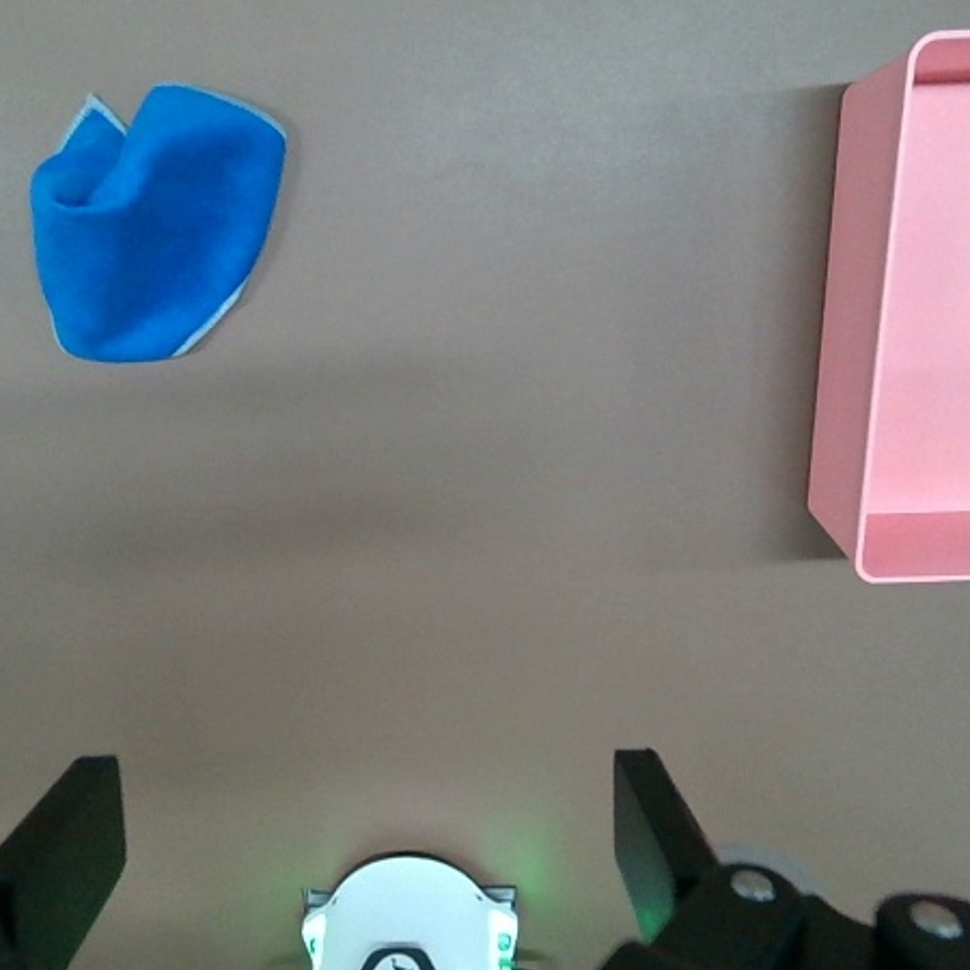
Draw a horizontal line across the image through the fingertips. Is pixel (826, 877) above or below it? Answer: Below.
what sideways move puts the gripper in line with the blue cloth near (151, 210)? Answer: Left 15.8 centimetres.
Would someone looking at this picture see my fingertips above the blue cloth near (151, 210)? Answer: No.
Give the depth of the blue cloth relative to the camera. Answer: 52.0 centimetres.
